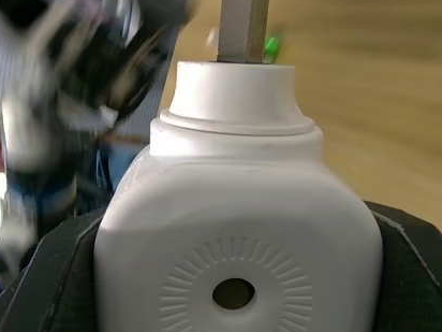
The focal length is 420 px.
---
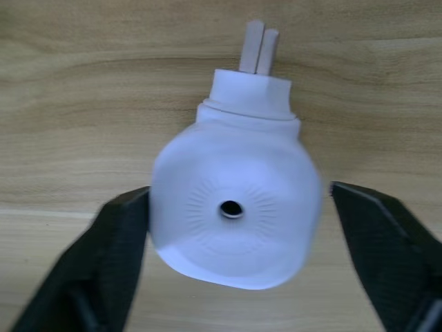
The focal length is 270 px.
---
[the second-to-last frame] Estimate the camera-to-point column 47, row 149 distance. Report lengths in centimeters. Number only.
32.2

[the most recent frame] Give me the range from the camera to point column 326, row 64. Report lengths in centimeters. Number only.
10.1

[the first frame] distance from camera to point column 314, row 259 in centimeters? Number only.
7.8

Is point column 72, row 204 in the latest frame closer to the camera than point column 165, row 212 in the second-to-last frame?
No.

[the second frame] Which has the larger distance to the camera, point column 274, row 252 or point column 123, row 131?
point column 123, row 131

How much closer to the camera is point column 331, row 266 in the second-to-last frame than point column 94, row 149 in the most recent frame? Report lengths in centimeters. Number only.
4.4

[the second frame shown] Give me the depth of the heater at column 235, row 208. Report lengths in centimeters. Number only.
8.9

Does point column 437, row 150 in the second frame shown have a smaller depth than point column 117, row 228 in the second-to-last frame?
No.

